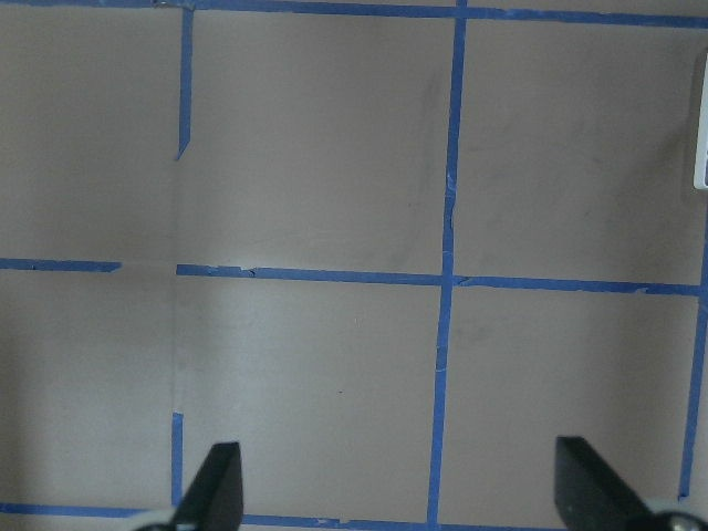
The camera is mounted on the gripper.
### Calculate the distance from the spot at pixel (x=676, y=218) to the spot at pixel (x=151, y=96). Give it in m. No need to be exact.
0.49 metres

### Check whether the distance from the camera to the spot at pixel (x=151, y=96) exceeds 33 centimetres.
yes

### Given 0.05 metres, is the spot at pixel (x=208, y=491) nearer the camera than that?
no

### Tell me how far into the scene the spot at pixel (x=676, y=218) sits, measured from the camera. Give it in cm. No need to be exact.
Its depth is about 47 centimetres.

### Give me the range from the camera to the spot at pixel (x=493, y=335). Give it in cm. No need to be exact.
Roughly 48 centimetres.

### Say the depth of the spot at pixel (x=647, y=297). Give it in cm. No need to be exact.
The camera is 47 centimetres from the spot at pixel (x=647, y=297).

